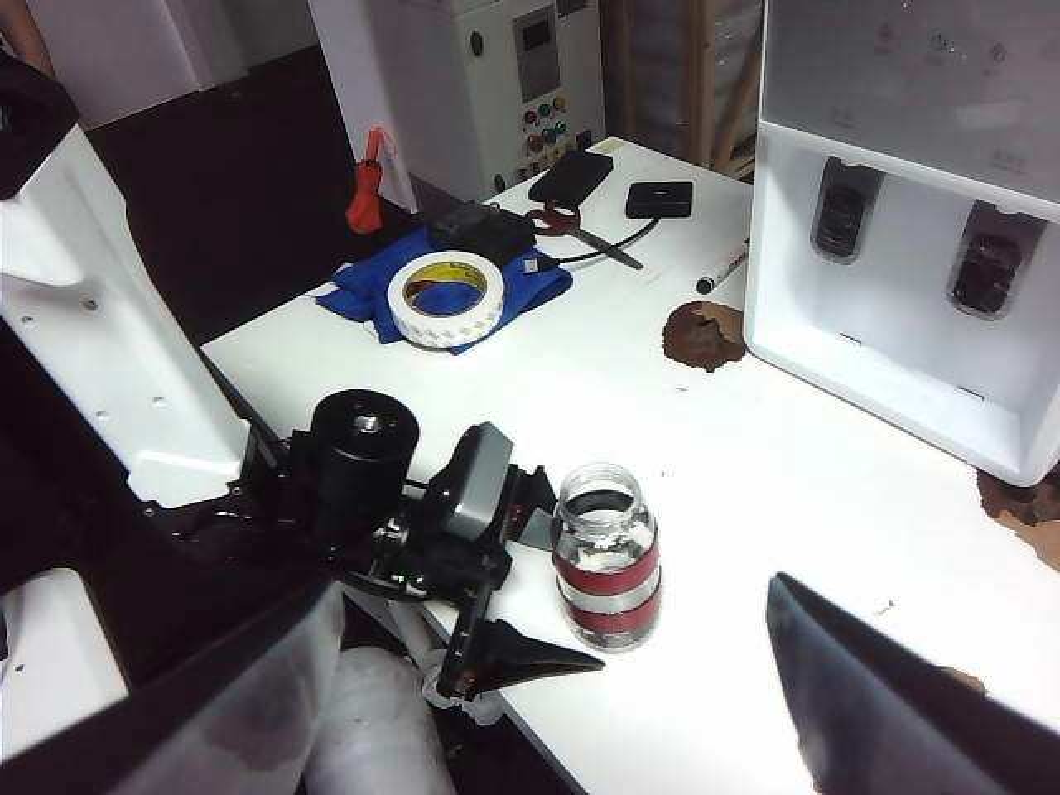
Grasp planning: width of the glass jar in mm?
60 millimetres

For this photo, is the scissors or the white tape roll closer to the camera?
the white tape roll

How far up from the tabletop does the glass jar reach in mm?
129 millimetres

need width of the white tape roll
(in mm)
110 millimetres

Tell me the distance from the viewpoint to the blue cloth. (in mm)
802 millimetres

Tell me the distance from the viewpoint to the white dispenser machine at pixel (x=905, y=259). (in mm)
541 millimetres

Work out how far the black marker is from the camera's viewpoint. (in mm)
754 millimetres

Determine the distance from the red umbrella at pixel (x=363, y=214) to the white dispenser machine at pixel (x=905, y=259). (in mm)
2073 millimetres

